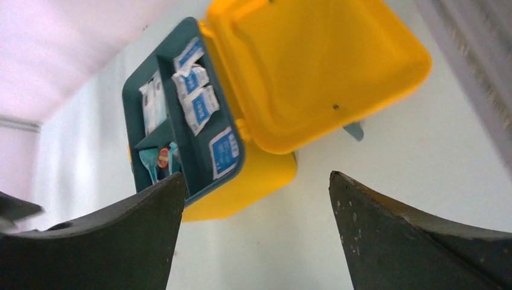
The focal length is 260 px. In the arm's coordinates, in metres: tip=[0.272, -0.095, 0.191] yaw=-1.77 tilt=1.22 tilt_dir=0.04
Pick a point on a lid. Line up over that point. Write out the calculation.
Lid: at (314, 66)
Spot straight below the gripper: (345, 194)
Gap right in the image ≈ 0.005 m (measured parallel to the ground, though from here the point appears left of the landing spot)
Gap up in the image ≈ 0.118 m
Image right, in the arm's axes = (cos(yaw), sin(yaw)) = (cos(-1.77), sin(-1.77)) = (-0.198, -0.980)
Image up, in the arm's axes = (-sin(yaw), cos(yaw)) = (0.980, -0.198)
Move = gap right * image right + gap up * image up = 0.005 * (-0.198, -0.980) + 0.118 * (0.980, -0.198) = (0.115, -0.028) m
Goal = tip + move = (0.272, -0.095) + (0.115, -0.028) = (0.387, -0.123) m
Distance to move = sqrt(0.115^2 + (-0.028)^2) = 0.118 m
Lined up before the move (within 0.02 m)? 0.118 >= 0.02, so no
